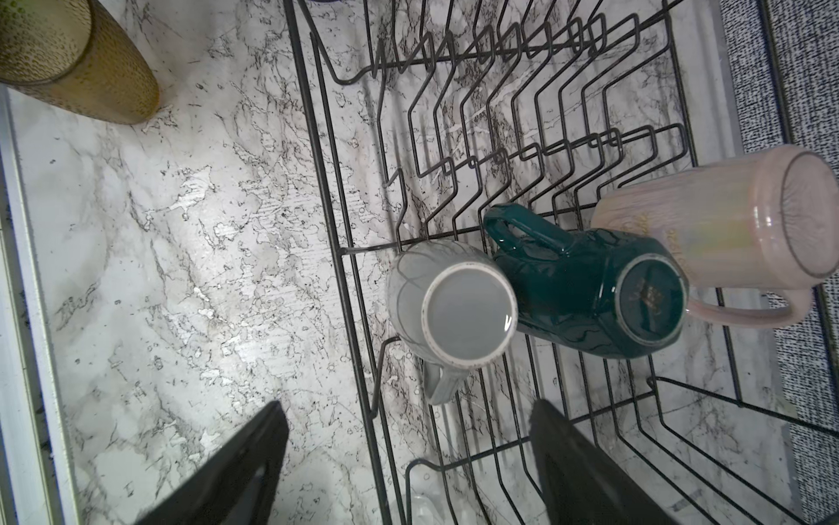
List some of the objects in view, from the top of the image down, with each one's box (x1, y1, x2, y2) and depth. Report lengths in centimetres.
- black wire dish rack: [284, 0, 839, 523]; 29.0 cm
- dark green mug: [484, 203, 688, 358]; 15.8 cm
- gray mug: [387, 240, 518, 405]; 15.1 cm

